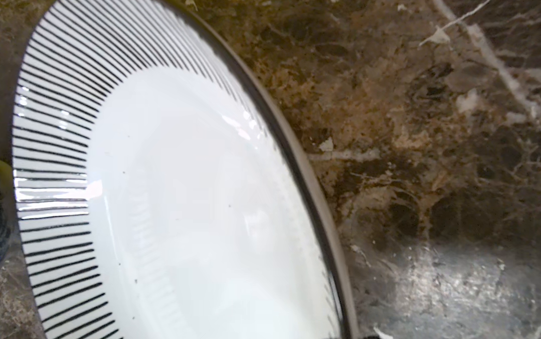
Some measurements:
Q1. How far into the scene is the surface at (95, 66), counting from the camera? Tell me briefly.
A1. Around 16.4 cm.

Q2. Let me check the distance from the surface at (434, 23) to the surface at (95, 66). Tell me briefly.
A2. The distance is about 14.2 cm.

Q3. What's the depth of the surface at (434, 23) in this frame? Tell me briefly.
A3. Its depth is about 11.9 cm.

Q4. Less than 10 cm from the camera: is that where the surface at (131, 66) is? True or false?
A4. False.

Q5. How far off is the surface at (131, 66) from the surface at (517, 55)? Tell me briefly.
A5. I'd say 15.6 cm.

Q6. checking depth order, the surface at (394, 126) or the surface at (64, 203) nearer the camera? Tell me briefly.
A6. The surface at (394, 126), I think.

